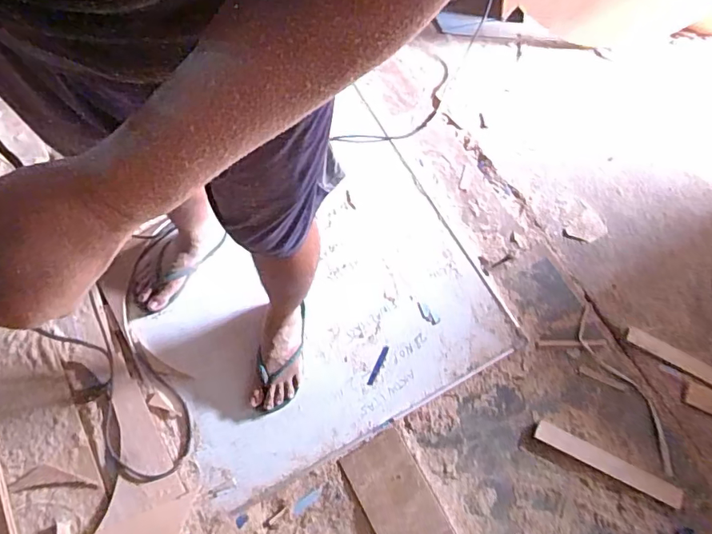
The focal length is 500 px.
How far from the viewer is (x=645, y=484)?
98.4 centimetres

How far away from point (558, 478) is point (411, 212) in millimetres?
664

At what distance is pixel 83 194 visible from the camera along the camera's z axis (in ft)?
0.898

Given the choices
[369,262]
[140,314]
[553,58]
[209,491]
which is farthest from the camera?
[553,58]

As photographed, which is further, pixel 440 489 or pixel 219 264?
pixel 219 264

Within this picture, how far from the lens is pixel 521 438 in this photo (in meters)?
1.040

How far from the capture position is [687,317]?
117.2 cm

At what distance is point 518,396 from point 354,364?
14.11 inches

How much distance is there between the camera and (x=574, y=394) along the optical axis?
1.078m

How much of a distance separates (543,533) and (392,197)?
31.27 inches

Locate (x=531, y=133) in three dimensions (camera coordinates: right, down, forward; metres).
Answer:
(0.502, -0.383, 1.434)

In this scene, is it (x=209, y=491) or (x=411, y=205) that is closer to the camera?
(x=209, y=491)

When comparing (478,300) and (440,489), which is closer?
(440,489)

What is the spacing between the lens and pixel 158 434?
99.4 centimetres

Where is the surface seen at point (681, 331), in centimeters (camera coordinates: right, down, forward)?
(74.2, 14.7, 114.5)

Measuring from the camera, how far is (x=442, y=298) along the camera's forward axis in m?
1.158

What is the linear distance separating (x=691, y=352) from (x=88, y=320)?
1.307 metres

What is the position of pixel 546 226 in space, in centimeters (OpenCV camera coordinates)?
(48.4, -10.2, 127.2)

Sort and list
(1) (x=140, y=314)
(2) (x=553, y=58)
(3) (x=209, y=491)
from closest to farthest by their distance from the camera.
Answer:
(3) (x=209, y=491) < (1) (x=140, y=314) < (2) (x=553, y=58)

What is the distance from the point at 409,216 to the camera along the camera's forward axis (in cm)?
123.7

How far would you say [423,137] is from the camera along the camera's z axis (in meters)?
1.360

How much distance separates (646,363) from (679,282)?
0.822 ft

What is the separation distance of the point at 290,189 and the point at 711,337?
3.500 feet
